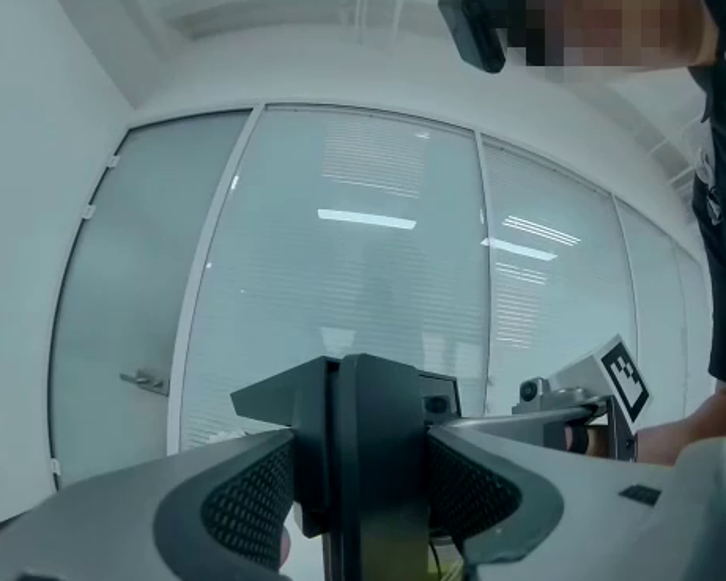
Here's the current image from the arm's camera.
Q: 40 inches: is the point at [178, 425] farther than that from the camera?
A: no
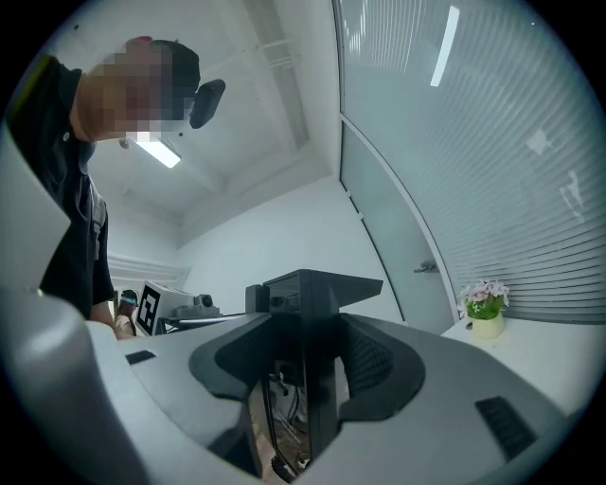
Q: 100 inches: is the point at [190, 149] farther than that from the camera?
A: no
